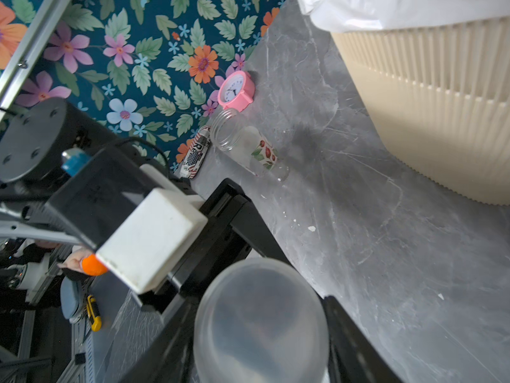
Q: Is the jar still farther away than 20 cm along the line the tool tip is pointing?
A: yes
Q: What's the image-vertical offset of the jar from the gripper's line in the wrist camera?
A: up 0.3 cm
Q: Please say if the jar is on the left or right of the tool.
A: left
